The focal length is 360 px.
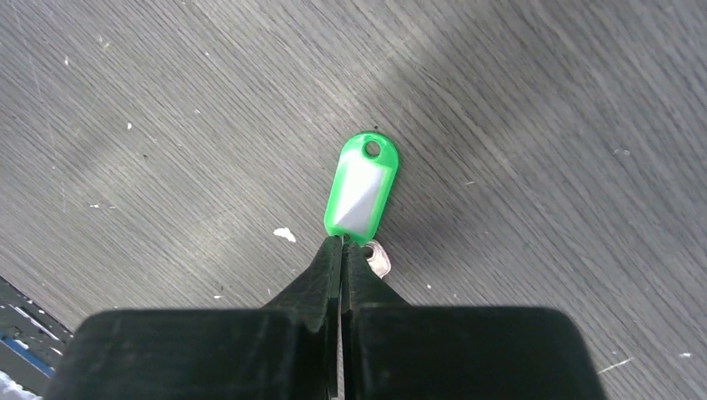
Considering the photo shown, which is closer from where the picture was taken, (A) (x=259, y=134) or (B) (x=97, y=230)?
(A) (x=259, y=134)

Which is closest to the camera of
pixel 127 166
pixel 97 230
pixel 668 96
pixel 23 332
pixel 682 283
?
pixel 668 96

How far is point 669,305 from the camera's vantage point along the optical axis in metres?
0.136

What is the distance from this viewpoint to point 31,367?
0.274 m

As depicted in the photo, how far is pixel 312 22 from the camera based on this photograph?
0.396 feet

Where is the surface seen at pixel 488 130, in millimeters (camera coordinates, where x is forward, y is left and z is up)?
(123, -48, 25)

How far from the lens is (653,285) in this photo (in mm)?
134

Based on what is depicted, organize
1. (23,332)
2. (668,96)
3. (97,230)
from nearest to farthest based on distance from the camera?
(668,96)
(97,230)
(23,332)

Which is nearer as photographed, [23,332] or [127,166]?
[127,166]

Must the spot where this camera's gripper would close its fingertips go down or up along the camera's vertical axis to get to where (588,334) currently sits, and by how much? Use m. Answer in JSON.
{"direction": "down", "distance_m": 0.037}

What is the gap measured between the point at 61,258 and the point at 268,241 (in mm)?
140

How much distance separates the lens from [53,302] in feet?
0.763

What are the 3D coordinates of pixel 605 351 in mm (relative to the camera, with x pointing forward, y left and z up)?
(152, -109, -63)

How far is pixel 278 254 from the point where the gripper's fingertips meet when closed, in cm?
3.7

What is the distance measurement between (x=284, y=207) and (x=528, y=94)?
10.2 cm

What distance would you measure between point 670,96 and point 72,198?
25.4 cm

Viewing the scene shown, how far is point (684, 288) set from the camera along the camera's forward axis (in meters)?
0.132

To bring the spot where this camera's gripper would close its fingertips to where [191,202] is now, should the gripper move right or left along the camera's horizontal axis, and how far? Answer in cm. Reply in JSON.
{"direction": "left", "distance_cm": 7.1}

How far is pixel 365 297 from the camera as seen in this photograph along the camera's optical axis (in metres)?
0.087

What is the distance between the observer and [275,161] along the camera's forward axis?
14.8 cm

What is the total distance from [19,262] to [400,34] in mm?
262

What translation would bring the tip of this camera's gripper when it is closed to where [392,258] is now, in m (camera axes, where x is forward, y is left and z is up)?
(0.006, -0.022, -0.005)

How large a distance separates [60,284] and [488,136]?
259 mm

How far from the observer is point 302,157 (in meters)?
0.144

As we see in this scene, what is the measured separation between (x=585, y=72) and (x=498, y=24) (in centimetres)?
3.1

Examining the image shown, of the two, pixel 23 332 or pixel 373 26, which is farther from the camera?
pixel 23 332

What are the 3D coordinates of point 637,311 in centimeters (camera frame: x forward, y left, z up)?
(14.0, -11.3, -4.2)
